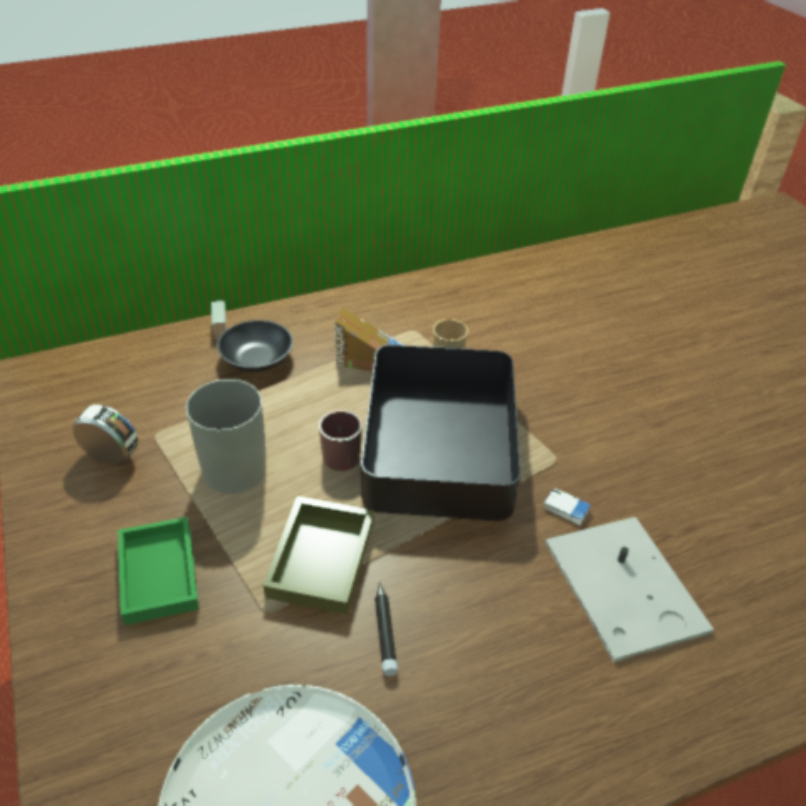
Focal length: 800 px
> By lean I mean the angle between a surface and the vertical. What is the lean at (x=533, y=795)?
around 90 deg
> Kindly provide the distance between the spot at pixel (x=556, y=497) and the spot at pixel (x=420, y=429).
around 0.221 m
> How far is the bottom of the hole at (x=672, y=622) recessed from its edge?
around 0.004 m
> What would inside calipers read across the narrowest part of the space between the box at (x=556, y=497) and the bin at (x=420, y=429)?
around 0.039 m
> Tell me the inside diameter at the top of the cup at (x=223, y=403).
around 0.093 m
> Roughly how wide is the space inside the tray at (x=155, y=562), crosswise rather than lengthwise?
around 0.074 m
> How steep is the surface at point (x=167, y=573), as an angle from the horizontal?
around 0 deg
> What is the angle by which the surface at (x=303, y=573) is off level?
around 0 deg
